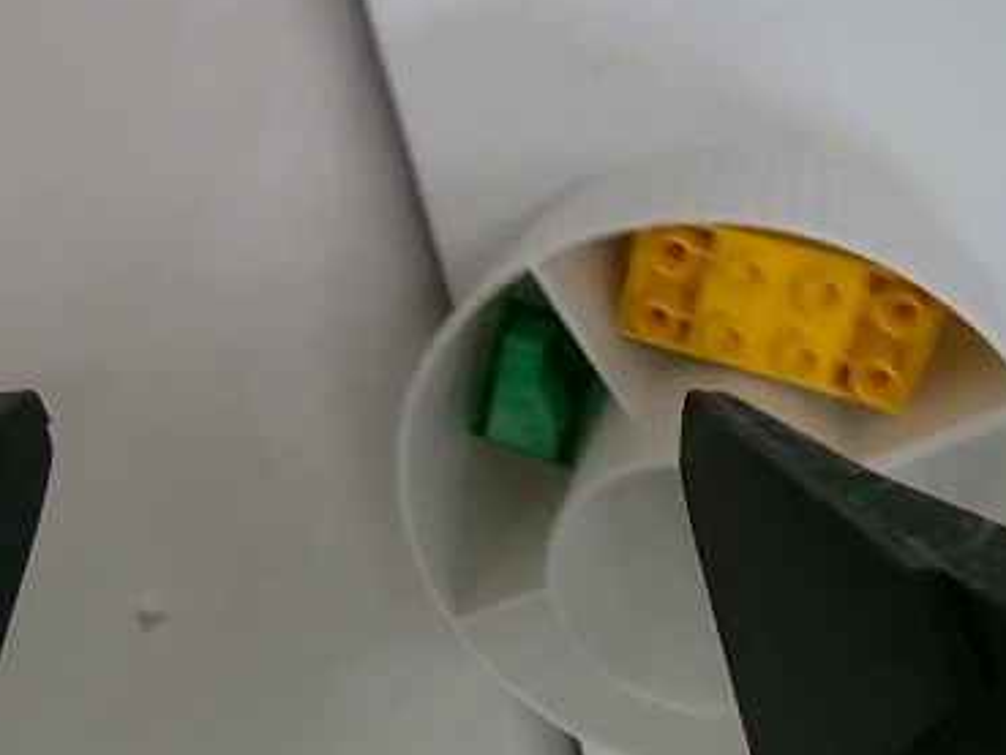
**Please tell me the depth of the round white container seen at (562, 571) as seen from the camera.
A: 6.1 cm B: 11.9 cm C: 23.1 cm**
C

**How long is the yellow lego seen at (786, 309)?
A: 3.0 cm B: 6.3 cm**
B

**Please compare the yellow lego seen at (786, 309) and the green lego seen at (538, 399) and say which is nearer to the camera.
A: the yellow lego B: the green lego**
A

